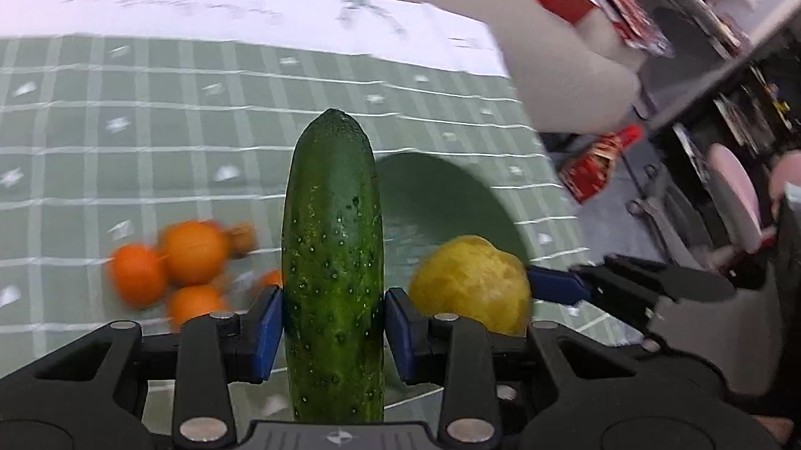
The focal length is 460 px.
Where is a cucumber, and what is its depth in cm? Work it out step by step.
Location: (331, 218)
Endpoints: (282, 266), (383, 266)
Span in the image = 383 − 282 = 101 px
Actual span ≈ 3.3 cm
Depth = focal length × actual span ÷ span in the image = 460 × 3.3 ÷ 101 = 15.0 cm
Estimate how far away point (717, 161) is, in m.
1.26
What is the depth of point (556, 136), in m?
1.42
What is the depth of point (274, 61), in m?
0.49
